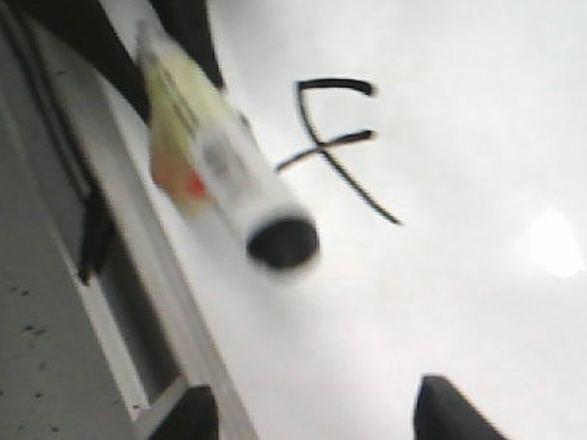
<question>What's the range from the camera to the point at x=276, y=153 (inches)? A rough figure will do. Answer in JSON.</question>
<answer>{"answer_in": 11}</answer>
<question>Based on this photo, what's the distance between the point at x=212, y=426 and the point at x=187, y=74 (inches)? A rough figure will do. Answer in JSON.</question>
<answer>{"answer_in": 4}</answer>
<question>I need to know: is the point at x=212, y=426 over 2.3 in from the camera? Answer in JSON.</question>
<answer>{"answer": true}</answer>
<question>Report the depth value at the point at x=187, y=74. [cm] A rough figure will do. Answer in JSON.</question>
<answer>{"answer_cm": 19}</answer>
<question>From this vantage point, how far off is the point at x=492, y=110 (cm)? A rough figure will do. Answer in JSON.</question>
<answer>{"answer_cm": 24}</answer>
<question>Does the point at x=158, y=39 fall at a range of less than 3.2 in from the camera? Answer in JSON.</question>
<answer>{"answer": false}</answer>
